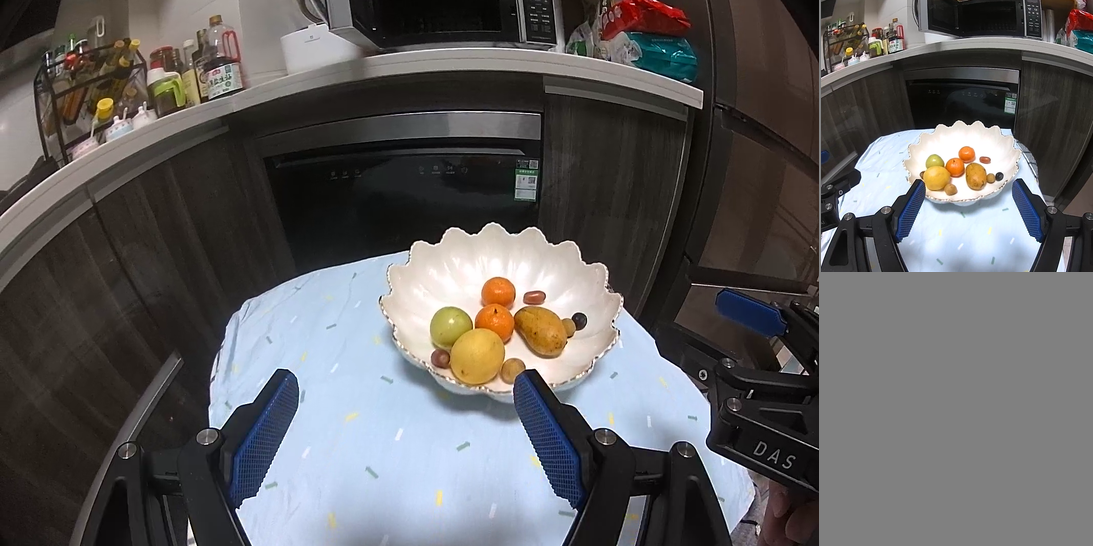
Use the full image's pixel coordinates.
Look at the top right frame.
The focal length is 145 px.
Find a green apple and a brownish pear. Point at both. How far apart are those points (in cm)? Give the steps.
Green apple: pixel (934, 161), depth ≈ 34.2 cm
Brownish pear: pixel (976, 176), depth ≈ 30.7 cm
Gap across the image ≈ 10.4 cm
Depth gap = 34.2 − 30.7 = 3.5 cm
Straight-line distance = √(gap across the image² + depth gap²) = √(10.4² + 3.5²) = 11.0 cm
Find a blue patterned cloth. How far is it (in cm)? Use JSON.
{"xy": [957, 233], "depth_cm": 23.8}
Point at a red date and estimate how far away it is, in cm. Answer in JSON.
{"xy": [985, 160], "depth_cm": 38.1}
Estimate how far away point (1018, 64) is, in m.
0.43
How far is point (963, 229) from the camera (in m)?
0.25
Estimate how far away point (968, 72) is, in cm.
52.3
